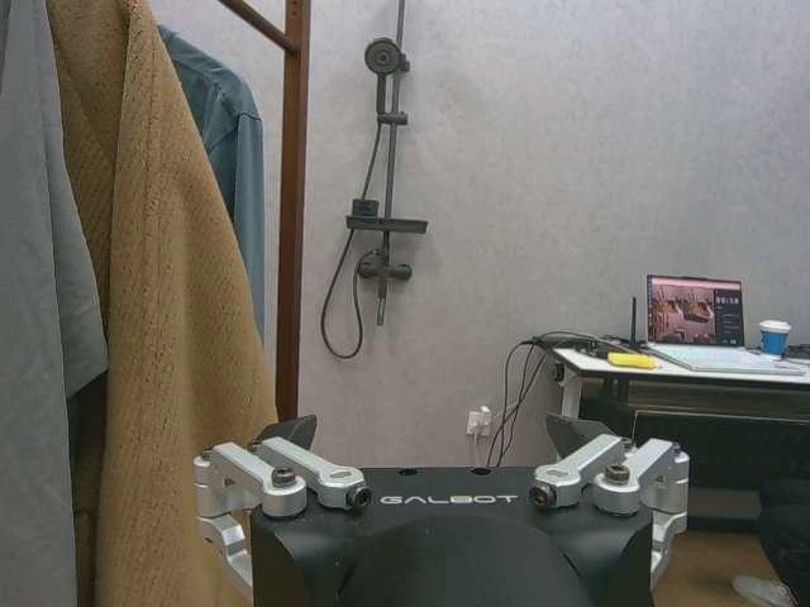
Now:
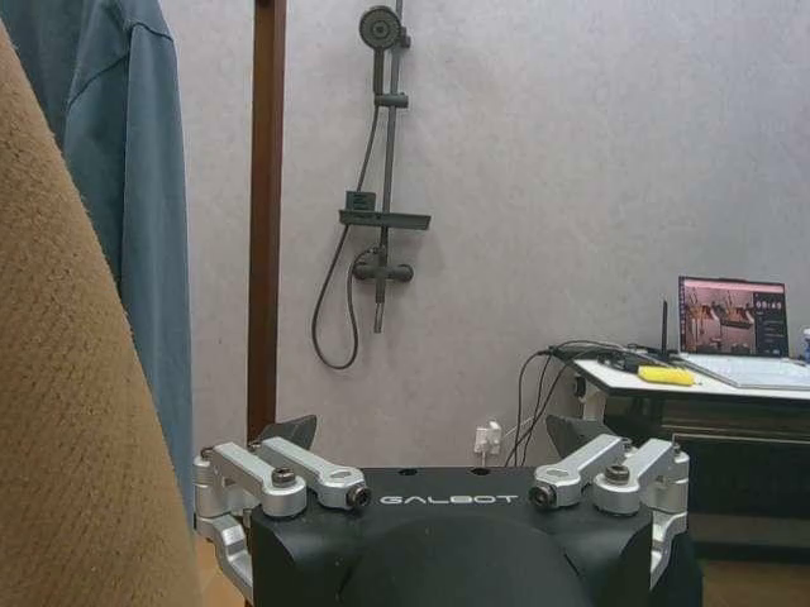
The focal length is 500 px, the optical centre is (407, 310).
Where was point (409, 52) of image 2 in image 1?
[408, 75]
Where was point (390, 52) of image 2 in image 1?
[391, 77]
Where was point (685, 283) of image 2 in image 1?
[652, 281]
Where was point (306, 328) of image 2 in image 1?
[316, 321]
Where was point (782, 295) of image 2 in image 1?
[739, 291]
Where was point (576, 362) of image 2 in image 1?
[555, 350]
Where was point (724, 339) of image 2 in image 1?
[687, 330]
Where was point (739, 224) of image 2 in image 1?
[704, 228]
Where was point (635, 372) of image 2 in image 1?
[606, 358]
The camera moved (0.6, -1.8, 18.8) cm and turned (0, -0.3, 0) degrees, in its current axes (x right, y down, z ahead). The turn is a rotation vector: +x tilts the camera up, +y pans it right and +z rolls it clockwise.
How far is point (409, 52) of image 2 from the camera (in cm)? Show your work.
In image 1: (408, 75)
Lens distortion: small
With the camera's turn undone = (408, 75) rotated by (0, 0.3, 0) degrees = (411, 75)
Parallax in y = 75 - 52 = 23 px
Pixels from centre = 75 - 310 = -235 px
Depth = (focal length * move down - pixels from centre * move ahead) / parallax = (500 * (-1.8) - (-235) * 18.8) / 23 = (-900 - (-4418)) / 23 = 3518 / 23 = 153.0 cm
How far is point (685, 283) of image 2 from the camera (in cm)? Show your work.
In image 1: (652, 281)
Lens distortion: small
With the camera's turn undone = (652, 281) rotated by (0, 0.3, 0) degrees = (655, 281)
Parallax in x = 655 - 685 = -30 px
Pixels from centre = 655 - 407 = 248 px
Depth = (focal length * move right - pixels from centre * move ahead) / parallax = (500 * 0.6 - 248 * 18.8) / (-30) = (300 - 4662.4) / (-30) = -4362.4 / (-30) = 145.4 cm
